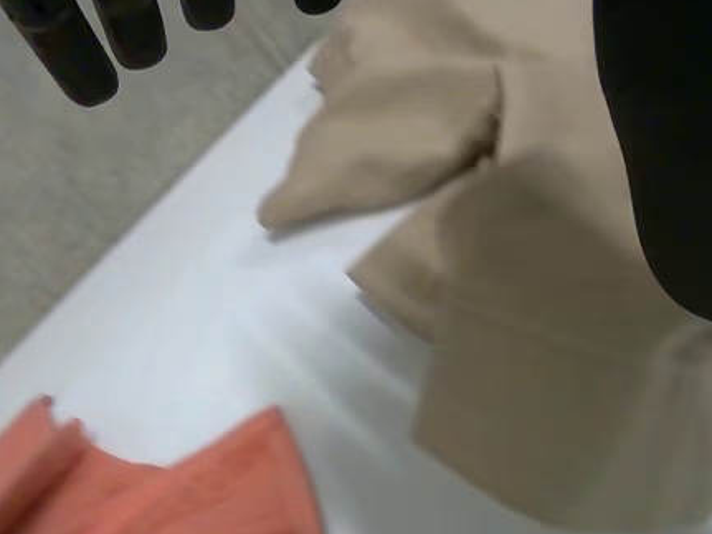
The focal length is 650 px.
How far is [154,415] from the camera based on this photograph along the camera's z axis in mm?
368

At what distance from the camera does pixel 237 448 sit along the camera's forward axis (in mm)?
285

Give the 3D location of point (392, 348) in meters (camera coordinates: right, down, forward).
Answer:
(0.016, 0.036, 0.287)

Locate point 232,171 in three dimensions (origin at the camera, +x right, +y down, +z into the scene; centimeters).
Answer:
(-10.9, -8.4, 56.6)

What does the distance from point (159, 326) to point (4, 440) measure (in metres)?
0.14

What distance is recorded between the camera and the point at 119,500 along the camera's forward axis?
0.30m

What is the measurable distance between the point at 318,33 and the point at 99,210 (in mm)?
284

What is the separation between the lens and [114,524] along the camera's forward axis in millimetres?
280

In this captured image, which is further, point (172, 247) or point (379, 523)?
point (172, 247)

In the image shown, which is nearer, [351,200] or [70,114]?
[351,200]

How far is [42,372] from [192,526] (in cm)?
33.8

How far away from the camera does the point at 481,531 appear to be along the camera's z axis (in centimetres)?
20.9

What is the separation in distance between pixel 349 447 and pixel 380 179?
0.549 ft

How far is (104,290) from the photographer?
1.844 ft

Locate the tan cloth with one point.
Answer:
(579, 364)

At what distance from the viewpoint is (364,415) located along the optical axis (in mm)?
270

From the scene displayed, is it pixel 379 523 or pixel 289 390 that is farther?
pixel 289 390

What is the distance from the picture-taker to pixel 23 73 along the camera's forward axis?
54.4 cm
